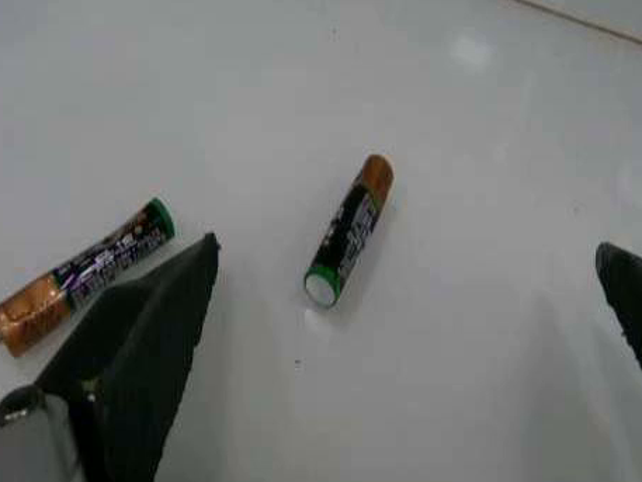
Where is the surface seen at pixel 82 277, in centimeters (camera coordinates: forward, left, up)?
(10.9, 5.5, -0.6)

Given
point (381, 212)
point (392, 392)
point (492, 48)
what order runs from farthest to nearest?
point (492, 48), point (381, 212), point (392, 392)

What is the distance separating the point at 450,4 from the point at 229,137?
121 mm

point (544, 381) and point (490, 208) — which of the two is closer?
point (544, 381)

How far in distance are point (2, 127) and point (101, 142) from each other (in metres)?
0.03

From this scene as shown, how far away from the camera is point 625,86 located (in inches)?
6.87

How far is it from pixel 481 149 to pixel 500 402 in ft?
0.23

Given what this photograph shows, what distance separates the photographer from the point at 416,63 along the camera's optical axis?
0.17 metres

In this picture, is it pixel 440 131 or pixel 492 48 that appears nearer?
pixel 440 131

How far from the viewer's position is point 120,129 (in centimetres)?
14.2

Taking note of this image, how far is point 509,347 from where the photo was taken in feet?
0.34

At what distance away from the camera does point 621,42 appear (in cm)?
19.6

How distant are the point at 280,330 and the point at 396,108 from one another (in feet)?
0.26

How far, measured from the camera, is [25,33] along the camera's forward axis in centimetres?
16.9

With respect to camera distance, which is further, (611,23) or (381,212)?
(611,23)

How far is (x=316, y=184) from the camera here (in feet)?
0.43

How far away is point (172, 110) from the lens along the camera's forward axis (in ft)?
0.49

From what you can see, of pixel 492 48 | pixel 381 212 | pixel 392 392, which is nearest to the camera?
pixel 392 392

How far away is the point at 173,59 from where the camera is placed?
165mm

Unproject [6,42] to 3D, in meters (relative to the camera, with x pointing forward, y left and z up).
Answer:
(0.165, 0.108, 0.051)

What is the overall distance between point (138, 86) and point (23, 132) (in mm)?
34

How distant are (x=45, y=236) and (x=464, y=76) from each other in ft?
0.46

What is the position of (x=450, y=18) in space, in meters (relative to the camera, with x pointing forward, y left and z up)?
(0.196, -0.057, 0.073)
